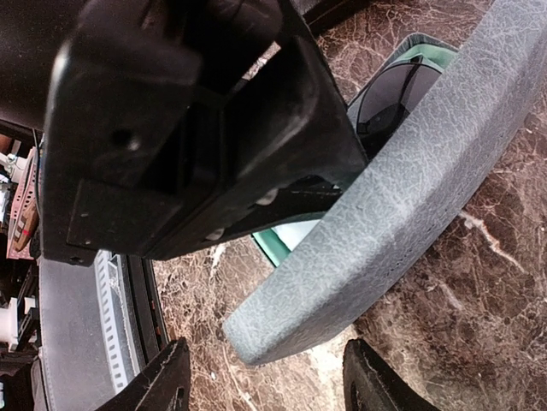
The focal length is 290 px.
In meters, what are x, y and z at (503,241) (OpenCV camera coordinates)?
(0.112, 0.017, 0.106)

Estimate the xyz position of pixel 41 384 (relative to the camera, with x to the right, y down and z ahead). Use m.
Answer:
(-0.503, 0.398, 0.439)

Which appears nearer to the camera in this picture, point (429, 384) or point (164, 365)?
point (164, 365)

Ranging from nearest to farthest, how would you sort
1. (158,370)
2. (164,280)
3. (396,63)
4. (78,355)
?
(158,370), (396,63), (164,280), (78,355)

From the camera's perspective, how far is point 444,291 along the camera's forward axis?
0.119m

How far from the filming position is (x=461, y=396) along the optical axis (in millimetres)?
98

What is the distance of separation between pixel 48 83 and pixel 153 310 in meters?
0.242

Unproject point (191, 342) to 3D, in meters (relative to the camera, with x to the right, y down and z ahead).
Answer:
(-0.057, 0.105, 0.204)

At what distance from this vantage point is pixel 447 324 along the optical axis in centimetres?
11.3

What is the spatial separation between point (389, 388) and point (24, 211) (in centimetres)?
66.0

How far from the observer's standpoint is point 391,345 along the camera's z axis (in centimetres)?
12.7

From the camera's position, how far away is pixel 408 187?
63 mm

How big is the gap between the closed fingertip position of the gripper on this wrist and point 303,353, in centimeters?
7.1

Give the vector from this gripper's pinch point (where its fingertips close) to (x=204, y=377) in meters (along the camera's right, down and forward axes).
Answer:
(-0.045, 0.075, 0.096)

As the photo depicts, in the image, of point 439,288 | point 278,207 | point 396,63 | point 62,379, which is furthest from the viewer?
point 62,379

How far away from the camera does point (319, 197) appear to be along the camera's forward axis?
0.330ft

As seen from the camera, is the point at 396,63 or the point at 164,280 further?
the point at 164,280

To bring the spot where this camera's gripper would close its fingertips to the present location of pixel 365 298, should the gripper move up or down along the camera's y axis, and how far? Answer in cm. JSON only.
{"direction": "up", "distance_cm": 1.8}

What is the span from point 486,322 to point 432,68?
130 mm

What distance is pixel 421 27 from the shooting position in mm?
152

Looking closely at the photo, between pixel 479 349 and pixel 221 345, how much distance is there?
6.28 inches

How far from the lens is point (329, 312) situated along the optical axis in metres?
0.081

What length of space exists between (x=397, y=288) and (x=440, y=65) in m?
0.127

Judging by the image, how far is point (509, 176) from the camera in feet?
0.359

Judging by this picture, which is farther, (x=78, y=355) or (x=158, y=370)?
(x=78, y=355)

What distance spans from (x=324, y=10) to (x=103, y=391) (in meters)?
0.443

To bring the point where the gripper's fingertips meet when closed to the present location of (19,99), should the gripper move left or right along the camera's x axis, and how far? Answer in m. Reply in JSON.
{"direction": "left", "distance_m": 0.044}
